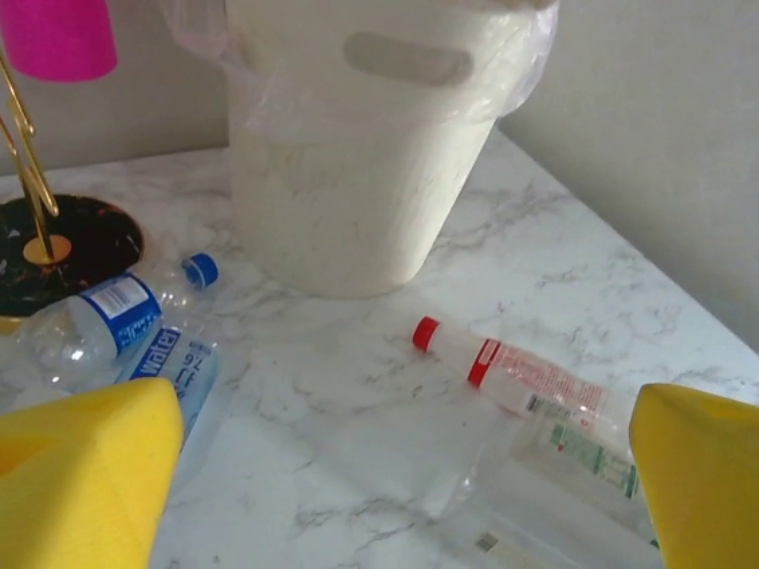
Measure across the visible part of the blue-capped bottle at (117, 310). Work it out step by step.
Physical size ≈ 14.8 cm
Edge pixels: (37, 367), (198, 254)
Size in the image = √((198 − 37)² + (367 − 254)²) = 197 px
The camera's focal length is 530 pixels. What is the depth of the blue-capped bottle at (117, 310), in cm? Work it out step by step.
Distance from the camera = focal length × physical size / size in the image = 530 × 14.8 / 197 = 39.8 cm
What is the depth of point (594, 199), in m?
0.826
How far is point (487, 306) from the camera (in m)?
0.566
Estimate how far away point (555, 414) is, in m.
0.422
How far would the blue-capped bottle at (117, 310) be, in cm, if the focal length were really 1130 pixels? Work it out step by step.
Distance from the camera = focal length × physical size / size in the image = 1130 × 14.8 / 197 = 84.9 cm
